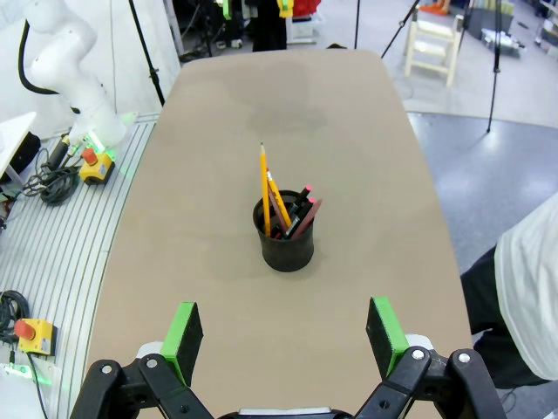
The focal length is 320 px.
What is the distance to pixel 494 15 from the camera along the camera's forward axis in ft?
8.73

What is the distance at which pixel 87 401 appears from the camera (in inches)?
2.73

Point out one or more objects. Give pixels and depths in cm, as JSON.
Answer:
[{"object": "reddish-brown pen", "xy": [307, 218], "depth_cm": 40.5}, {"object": "emergency-stop button", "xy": [32, 335], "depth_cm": 50.1}, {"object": "holder", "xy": [286, 243], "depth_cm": 41.1}]

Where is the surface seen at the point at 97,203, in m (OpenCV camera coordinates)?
(-0.500, -0.043, 0.770)

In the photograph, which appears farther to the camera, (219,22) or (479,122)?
(219,22)

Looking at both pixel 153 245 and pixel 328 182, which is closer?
pixel 153 245

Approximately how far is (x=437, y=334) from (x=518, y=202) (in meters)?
1.79

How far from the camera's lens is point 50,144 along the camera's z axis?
3.125 ft

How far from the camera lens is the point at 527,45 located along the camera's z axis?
9.705ft

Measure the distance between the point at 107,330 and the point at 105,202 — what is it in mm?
438

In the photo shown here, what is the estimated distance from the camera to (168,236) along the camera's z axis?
53.5 centimetres

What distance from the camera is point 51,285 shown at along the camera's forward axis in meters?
0.64

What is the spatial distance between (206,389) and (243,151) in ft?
1.48

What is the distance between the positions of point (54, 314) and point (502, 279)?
98.4 centimetres

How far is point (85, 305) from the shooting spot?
609mm

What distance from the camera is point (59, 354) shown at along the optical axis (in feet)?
1.78

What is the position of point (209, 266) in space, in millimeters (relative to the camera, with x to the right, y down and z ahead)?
(-112, 76, 498)

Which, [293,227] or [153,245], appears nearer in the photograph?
[293,227]
